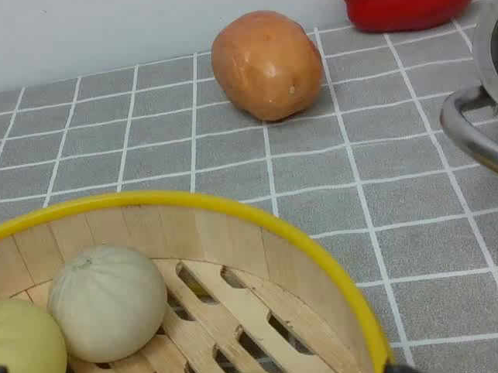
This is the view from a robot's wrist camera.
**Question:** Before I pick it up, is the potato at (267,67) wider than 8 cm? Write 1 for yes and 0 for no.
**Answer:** 0

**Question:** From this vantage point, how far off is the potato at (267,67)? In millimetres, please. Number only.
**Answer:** 424

